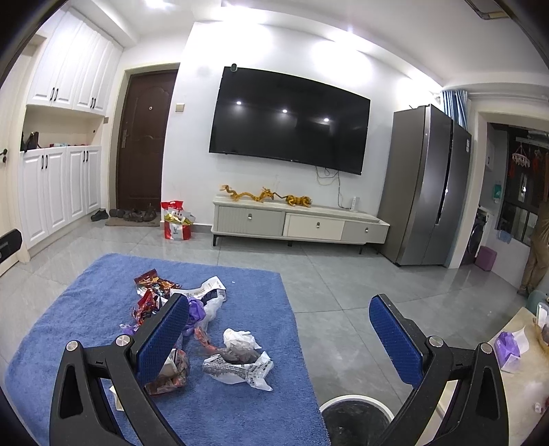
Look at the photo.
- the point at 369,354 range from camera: 87 centimetres
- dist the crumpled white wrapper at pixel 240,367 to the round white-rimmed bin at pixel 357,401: 42 centimetres
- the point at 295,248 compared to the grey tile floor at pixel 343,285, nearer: the grey tile floor at pixel 343,285
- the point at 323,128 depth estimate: 186 centimetres
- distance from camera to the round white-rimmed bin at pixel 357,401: 42 centimetres
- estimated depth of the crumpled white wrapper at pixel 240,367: 25 centimetres
